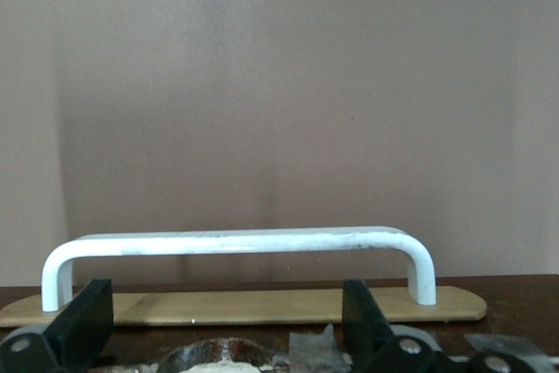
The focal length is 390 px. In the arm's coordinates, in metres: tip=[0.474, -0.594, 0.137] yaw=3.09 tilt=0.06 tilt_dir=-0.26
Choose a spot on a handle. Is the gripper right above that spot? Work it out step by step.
Handle: pixel (237, 244)
Going straight down, the gripper lands at: (250, 218)
Gap right in the picture ≈ 0.003 m
Gap up in the picture ≈ 0.021 m (as if seen from straight overhead; perspective puts the point's pixel below the landing spot)
Picture right, in the arm's axes = (cos(yaw), sin(yaw)) = (cos(3.09), sin(3.09)) = (-0.999, 0.052)
Picture up, in the arm's axes = (-sin(yaw), cos(yaw)) = (-0.052, -0.999)
Move = gap right × picture right + gap up × picture up = 0.003 × (-0.999, 0.052) + 0.021 × (-0.052, -0.999) = (-0.004, -0.021) m
Target = tip + move = (0.474, -0.594) + (-0.004, -0.021) = (0.470, -0.615) m
Distance to move = √((-0.004)² + (-0.021)²) = 0.021 m
Lined up (within 0.02 m)? 0.021 ≥ 0.02, so no
